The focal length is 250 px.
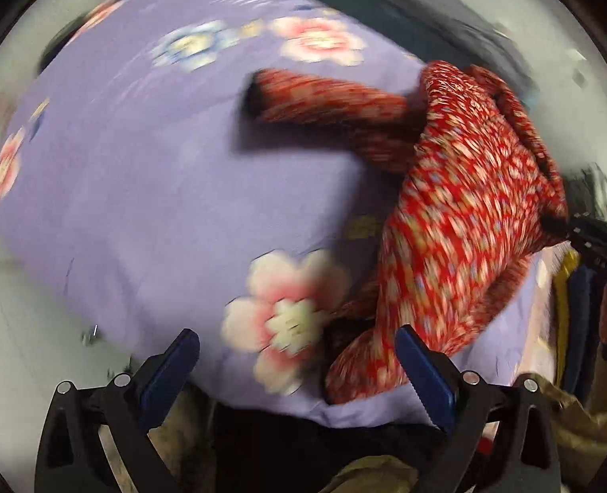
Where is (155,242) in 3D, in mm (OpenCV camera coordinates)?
(-172, -5, 247)

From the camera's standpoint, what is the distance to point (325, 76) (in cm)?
33.5

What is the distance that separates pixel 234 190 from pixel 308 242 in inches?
4.28

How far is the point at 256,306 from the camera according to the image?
0.270 m

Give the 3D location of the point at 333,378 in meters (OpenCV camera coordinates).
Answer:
(0.032, 0.133, 0.220)

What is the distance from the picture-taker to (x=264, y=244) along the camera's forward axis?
279 millimetres

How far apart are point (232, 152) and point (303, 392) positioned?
1.046 ft

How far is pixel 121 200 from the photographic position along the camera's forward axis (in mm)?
238

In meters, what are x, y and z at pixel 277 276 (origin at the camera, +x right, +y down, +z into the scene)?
(-0.030, 0.035, 0.280)

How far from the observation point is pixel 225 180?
0.276 meters

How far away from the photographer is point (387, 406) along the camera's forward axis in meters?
0.297

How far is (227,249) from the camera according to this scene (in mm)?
268

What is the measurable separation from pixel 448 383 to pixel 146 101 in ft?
1.414

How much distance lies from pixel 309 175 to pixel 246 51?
0.264 m

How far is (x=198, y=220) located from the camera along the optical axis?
0.263 m

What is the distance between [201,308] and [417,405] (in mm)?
356

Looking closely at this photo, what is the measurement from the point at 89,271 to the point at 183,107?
0.255m

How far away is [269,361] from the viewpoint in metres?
0.268
